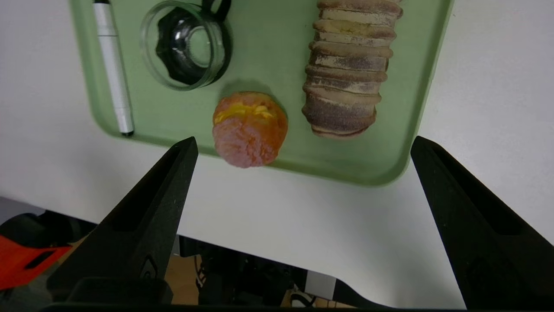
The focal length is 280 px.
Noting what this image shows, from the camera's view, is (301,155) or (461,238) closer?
(461,238)

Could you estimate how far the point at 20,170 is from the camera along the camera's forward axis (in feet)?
1.453

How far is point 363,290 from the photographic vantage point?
0.354 m

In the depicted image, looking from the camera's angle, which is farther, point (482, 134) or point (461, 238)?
point (482, 134)

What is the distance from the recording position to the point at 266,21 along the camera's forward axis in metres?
0.275

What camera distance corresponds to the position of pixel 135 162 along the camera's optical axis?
37.5cm

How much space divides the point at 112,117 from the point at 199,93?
0.134 meters

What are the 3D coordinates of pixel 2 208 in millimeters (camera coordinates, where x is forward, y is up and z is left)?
(480, -83, 474)

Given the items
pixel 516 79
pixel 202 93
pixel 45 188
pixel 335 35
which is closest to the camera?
pixel 335 35

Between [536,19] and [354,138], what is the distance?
171 millimetres

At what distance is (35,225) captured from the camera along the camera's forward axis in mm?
437

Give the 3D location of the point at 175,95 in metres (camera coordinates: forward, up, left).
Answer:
(0.326, 0.074, 0.120)

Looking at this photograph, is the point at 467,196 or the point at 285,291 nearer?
the point at 467,196

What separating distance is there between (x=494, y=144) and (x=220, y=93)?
275mm

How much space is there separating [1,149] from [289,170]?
462 millimetres

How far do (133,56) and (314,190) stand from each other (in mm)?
259

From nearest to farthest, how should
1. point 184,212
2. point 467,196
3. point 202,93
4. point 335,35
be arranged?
point 467,196 < point 335,35 < point 202,93 < point 184,212

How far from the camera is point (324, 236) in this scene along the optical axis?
0.339m

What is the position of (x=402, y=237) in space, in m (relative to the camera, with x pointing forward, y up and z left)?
(0.312, -0.086, -0.137)

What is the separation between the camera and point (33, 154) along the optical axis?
0.423 metres

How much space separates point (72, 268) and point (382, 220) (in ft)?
0.975

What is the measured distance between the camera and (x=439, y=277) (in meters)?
0.317

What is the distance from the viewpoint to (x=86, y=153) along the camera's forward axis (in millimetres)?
394
